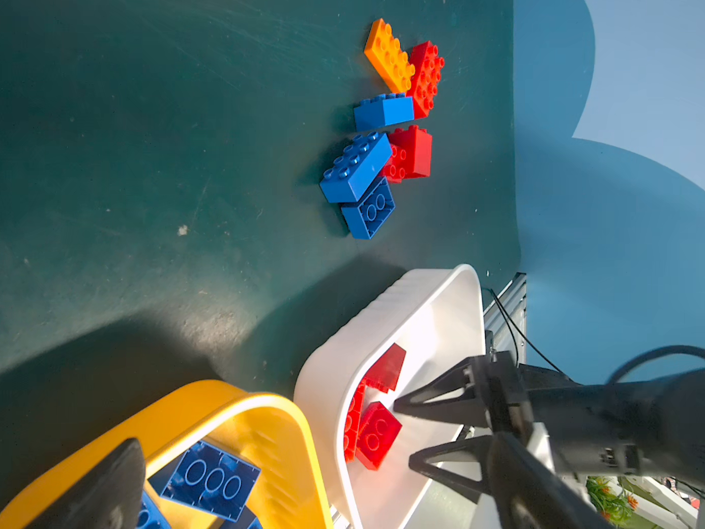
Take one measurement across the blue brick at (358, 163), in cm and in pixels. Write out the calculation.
Actual size ≈ 6.9 cm
Edges: (328, 201), (384, 134)
Size in the image = √((384 - 328)² + (201 - 134)²) = 87 px
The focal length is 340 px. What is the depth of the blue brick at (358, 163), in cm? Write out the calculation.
Distance = focal length · actual size / size in the image = 340 · 6.9 / 87 = 27.0 cm
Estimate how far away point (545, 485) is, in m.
0.071
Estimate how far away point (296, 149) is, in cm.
26.0
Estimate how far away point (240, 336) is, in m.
0.239
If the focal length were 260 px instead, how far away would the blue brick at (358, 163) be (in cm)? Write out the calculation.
Distance = focal length · actual size / size in the image = 260 · 6.9 / 87 = 20.6 cm
